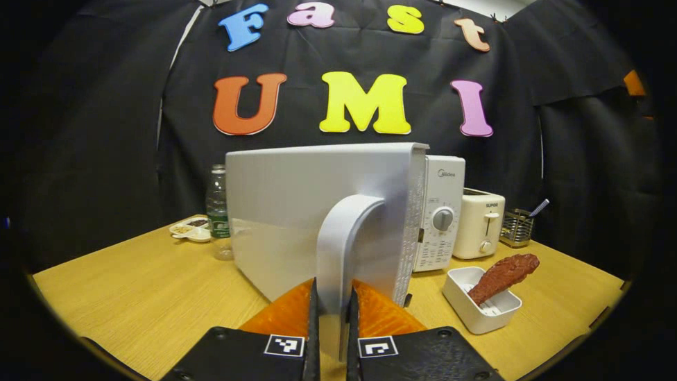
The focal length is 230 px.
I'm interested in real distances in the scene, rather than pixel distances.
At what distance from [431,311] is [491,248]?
255 mm

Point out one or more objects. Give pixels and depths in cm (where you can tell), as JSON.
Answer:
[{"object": "microwave door", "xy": [307, 207], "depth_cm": 15.8}, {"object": "bench", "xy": [141, 283]}]

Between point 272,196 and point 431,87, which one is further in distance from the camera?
point 431,87

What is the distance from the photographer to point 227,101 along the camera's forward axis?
0.726 m

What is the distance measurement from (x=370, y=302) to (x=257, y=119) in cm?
80.9

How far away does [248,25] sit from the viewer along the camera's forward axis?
0.698m

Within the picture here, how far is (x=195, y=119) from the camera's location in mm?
704

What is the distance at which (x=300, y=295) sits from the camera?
0.374ft

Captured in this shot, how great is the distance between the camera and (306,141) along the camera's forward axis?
2.557 feet

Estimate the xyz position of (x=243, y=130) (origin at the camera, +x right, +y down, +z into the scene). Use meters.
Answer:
(-0.358, -0.250, 0.748)

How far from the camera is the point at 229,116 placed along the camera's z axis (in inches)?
28.90

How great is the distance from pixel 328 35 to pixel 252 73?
38.3cm

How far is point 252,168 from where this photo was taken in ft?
0.731

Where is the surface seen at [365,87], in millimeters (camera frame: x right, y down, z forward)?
(103, -448, 767)

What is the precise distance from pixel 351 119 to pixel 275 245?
0.688 meters

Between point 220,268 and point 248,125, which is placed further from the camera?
point 248,125

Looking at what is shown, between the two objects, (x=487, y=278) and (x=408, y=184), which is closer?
(x=408, y=184)

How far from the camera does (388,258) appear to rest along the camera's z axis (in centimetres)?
13.1
